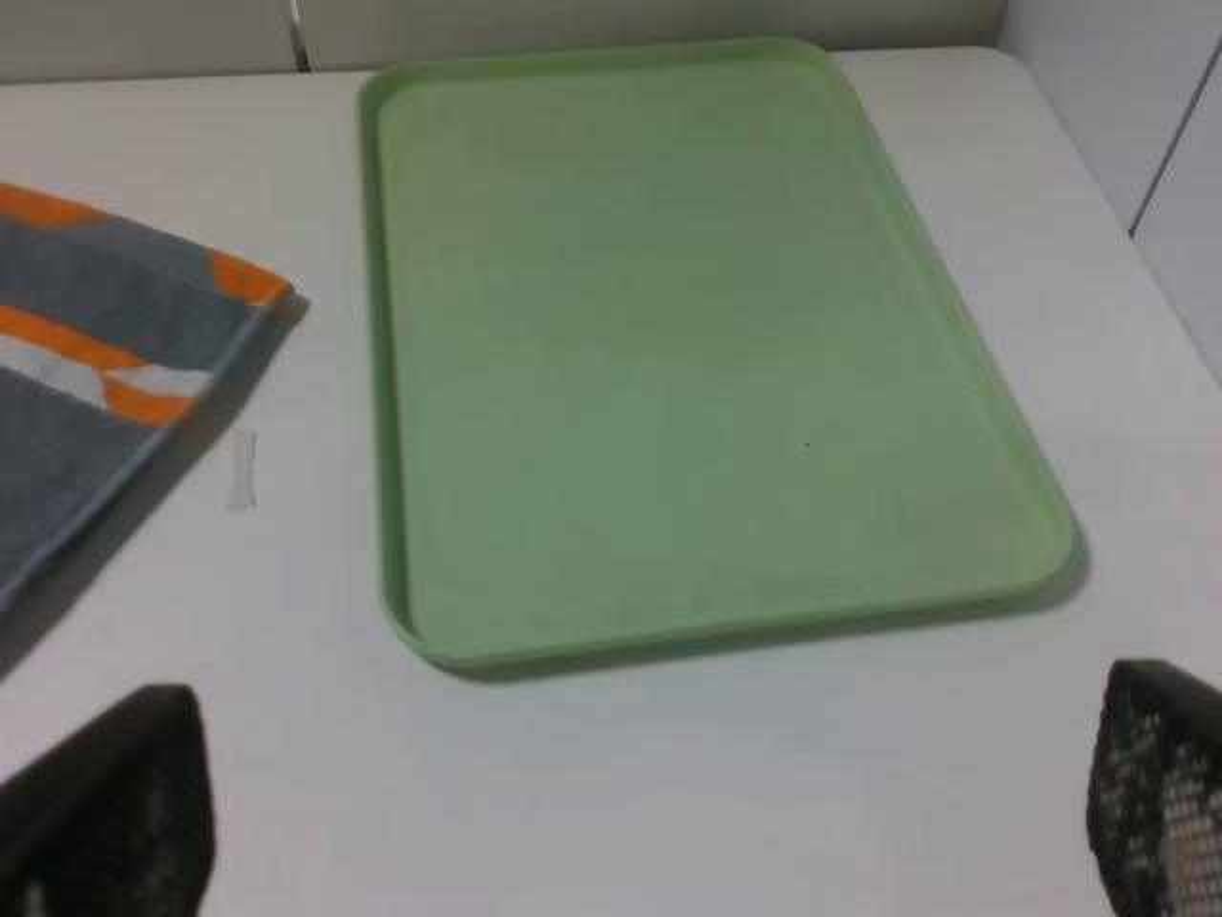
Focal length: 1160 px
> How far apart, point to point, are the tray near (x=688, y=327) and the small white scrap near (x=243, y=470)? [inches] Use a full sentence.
The straight-line distance between the tray and the small white scrap is 7.6 in.
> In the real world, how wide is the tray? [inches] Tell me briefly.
Measured across, the tray comes to 10.0 in.
